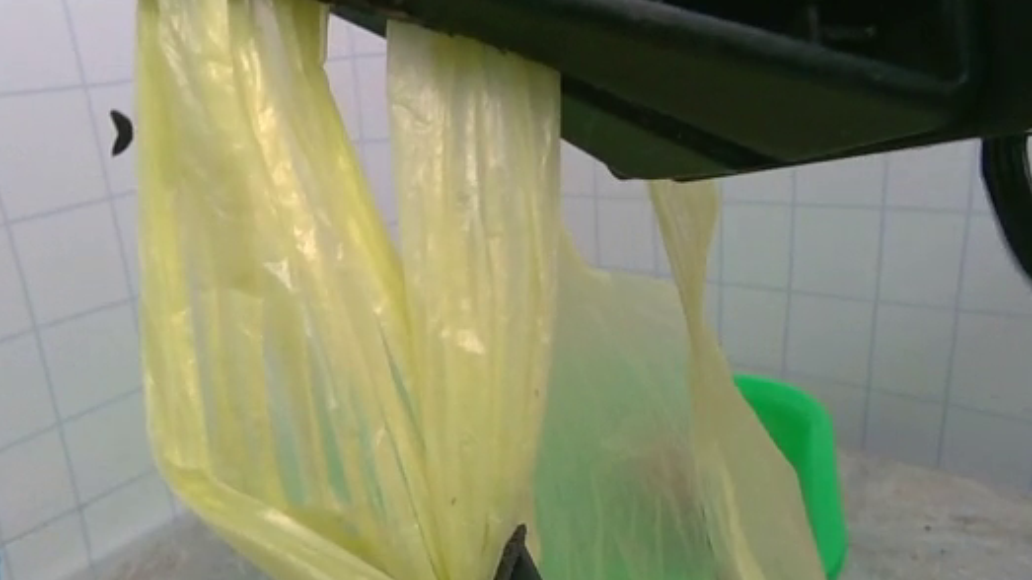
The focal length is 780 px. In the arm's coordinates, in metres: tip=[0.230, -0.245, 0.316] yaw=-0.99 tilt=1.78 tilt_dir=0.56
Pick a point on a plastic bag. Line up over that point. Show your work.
Plastic bag: at (472, 263)
Spot straight below the gripper: (462, 542)
Offset right in the picture ≈ 0.006 m
Offset up in the picture ≈ -0.002 m
Picture right, in the arm's axes = (cos(yaw), sin(yaw)) = (cos(-0.99), sin(-0.99)) = (0.549, -0.836)
Picture up, in the arm's axes = (-sin(yaw), cos(yaw)) = (0.836, 0.549)
Move = offset right · picture right + offset up · picture up = 0.006 · (0.549, -0.836) + (-0.002) · (0.836, 0.549) = (0.002, -0.006) m
Target = tip + move = (0.230, -0.245) + (0.002, -0.006) = (0.232, -0.251) m
Distance to move = √(0.002² + (-0.006)²) = 0.006 m
Already lined up (within 0.02 m)? 0.006 < 0.02, so yes
